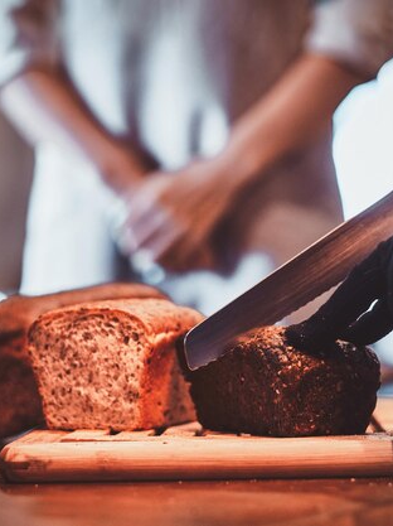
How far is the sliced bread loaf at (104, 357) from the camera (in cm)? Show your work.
Endpoints: (33, 323), (199, 323)
Physical size: about 17.8 cm
Size in pixels = 199 - 33 = 166 px
Focal length: about 920 px
Distance = focal length * physical size / size in pixels = 920 * 17.8 / 166 = 98.7 cm
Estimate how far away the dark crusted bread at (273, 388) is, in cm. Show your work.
Endpoints: (187, 378), (380, 378)
Physical size: about 19.4 cm
Size in pixels = 380 - 187 = 193 px
Distance = focal length * physical size / size in pixels = 920 * 19.4 / 193 = 92.5 cm
